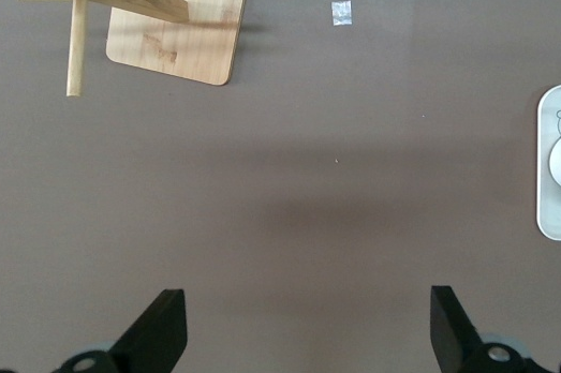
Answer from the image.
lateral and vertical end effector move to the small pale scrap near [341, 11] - right: 0.6 inches and up: 7.7 inches
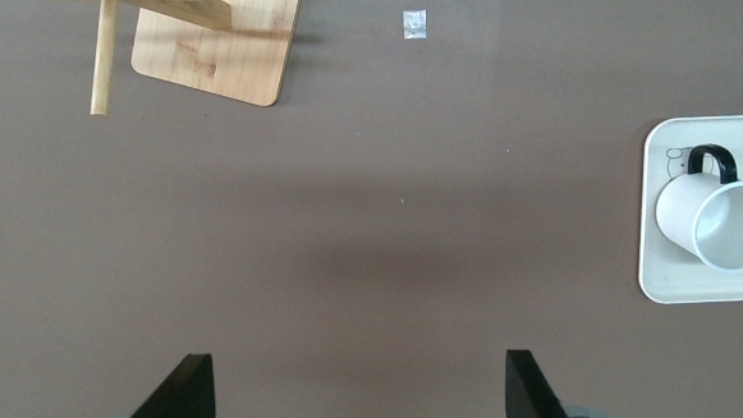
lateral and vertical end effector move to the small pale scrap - right: 1.2 inches and up: 7.9 inches
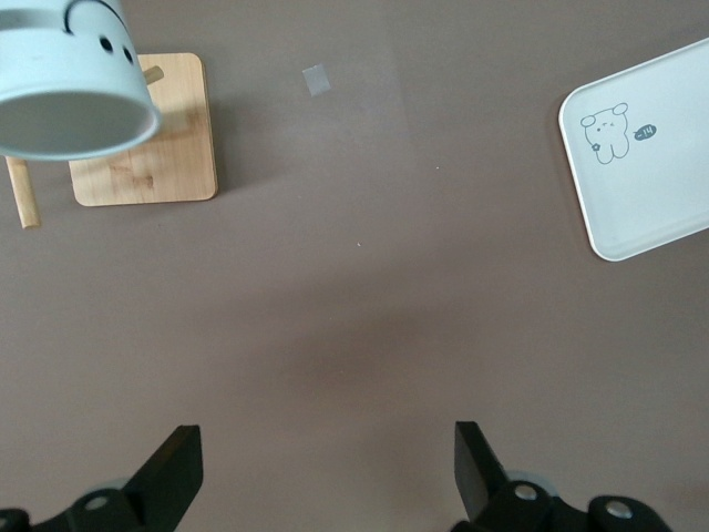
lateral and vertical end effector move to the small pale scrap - left: 1.5 inches and up: 10.0 inches
